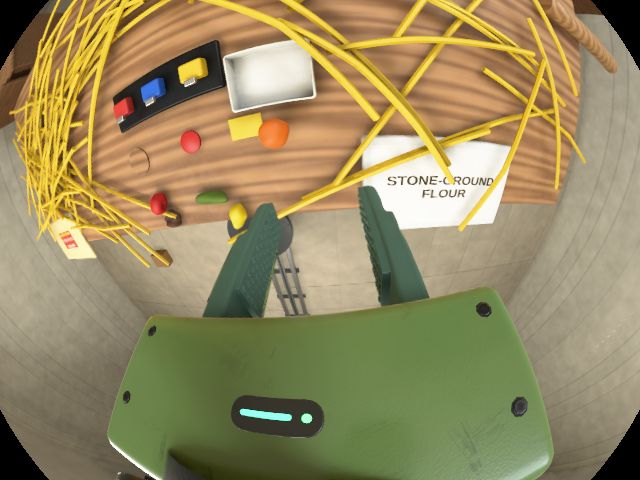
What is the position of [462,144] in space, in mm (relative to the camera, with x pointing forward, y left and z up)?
(480, -399, 267)

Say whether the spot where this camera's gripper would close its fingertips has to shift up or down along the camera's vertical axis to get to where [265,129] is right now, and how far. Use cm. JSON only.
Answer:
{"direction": "up", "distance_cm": 21.2}

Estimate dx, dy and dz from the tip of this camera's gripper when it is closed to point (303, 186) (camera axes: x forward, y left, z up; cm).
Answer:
(46.0, 4.5, 12.6)

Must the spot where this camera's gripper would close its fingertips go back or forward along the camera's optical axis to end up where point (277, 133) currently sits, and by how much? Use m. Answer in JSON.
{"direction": "forward", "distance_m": 0.279}

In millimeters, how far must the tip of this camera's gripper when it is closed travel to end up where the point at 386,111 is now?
434

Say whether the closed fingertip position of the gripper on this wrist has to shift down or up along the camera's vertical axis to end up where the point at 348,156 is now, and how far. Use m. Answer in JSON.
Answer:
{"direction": "up", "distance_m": 0.196}

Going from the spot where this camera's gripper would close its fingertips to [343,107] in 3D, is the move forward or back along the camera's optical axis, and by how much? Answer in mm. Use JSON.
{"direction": "forward", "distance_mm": 321}

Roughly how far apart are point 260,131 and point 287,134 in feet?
0.20

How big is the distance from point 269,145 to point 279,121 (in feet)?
0.19

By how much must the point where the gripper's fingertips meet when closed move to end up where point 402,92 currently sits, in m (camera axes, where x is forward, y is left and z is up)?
(0.258, -0.193, 0.318)

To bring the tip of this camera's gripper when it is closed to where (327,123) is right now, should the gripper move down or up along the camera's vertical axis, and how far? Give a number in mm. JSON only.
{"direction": "up", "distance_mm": 266}

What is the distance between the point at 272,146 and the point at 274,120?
6.0 cm

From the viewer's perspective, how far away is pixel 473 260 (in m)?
2.02

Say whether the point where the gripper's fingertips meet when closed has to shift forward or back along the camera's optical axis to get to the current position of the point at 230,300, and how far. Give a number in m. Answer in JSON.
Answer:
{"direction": "back", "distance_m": 0.067}

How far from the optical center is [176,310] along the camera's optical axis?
9.172 feet

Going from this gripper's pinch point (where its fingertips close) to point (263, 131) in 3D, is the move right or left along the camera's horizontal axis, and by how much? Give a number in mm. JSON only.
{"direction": "left", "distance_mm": 121}

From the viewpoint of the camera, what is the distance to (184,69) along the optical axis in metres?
0.34

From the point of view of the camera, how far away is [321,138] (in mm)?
518

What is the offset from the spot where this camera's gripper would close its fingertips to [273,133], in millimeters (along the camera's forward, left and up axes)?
(276, 98, 202)

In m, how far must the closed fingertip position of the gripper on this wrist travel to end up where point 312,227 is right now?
1.66
